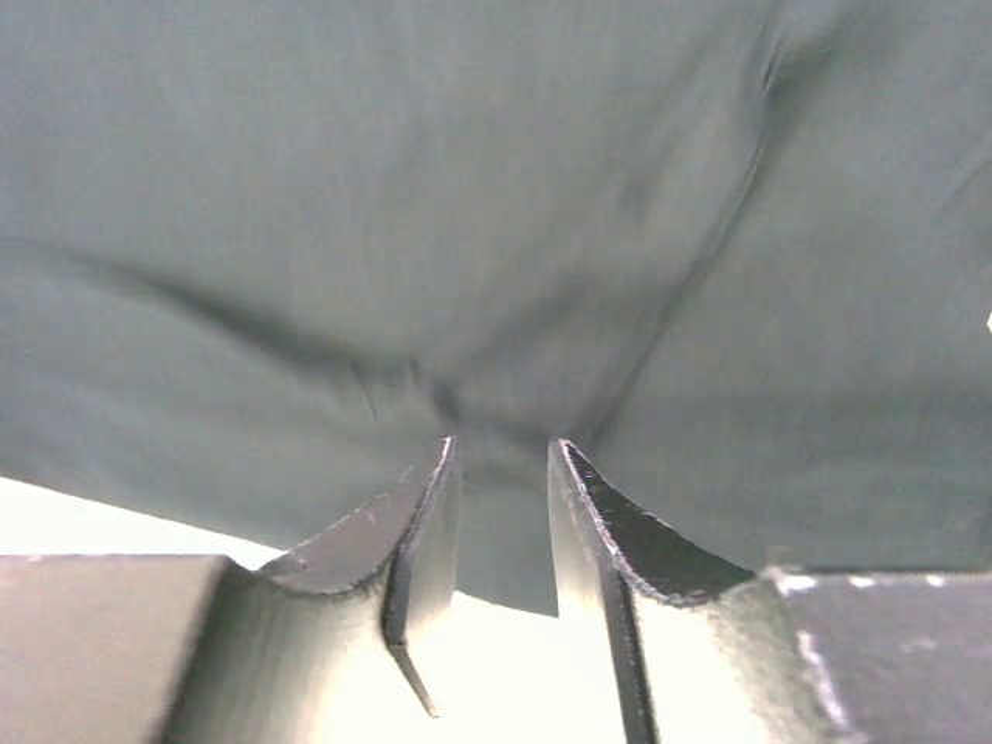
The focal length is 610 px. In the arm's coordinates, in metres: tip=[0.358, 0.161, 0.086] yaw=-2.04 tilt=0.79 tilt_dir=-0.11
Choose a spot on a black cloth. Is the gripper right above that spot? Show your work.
Black cloth: at (464, 186)
Where the gripper would land: (572, 404)
Error right in the image ≈ -0.038 m
Error up in the image ≈ 0.076 m
Image right, in the arm's axes = (cos(yaw), sin(yaw)) = (cos(-2.04), sin(-2.04)) = (-0.452, -0.892)
Image up, in the arm's axes = (-sin(yaw), cos(yaw)) = (0.892, -0.452)
Move = error right × image right + error up × image up = -0.038 × (-0.452, -0.892) + 0.076 × (0.892, -0.452) = (0.085, 0.000) m
New position = tip + move = (0.358, 0.161) + (0.085, 0.000) = (0.443, 0.161) m
Length of the move = √(0.085² + 0.000²) = 0.085 m
Lined up (within 0.02 m)? 0.085 ≥ 0.02, so no
